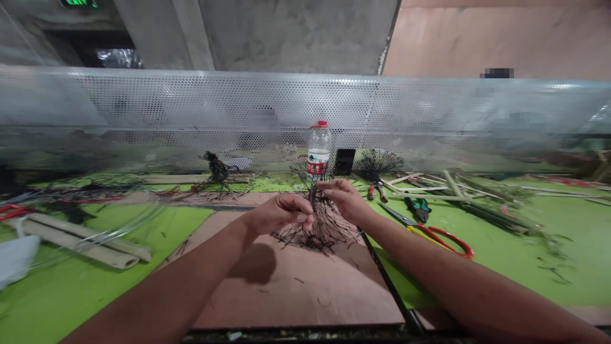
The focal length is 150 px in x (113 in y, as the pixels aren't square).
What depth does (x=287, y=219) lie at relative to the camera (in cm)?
25.0

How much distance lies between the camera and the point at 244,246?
0.849 ft

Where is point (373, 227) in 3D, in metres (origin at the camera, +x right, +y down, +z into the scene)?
(0.134, 0.139, 0.288)

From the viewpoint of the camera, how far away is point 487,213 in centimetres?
45.5

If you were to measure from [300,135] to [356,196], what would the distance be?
83.8cm

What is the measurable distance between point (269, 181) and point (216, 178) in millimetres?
206

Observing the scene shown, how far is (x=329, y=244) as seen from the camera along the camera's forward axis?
33.7 centimetres

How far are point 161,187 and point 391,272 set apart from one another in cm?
82.5

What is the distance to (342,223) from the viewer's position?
402 millimetres

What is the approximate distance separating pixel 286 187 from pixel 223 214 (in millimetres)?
254

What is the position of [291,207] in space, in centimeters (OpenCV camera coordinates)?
(-2.3, 8.5, 27.6)

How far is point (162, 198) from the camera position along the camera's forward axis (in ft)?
1.762

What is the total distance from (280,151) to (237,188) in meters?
0.573

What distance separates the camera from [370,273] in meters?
0.279

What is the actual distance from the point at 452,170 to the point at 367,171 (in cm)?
58.7

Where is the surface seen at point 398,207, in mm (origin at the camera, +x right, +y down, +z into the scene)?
(303, 149, 481)

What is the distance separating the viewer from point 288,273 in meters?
0.276

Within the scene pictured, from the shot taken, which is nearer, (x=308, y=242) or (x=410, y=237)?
(x=410, y=237)

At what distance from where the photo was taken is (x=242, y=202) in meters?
0.510
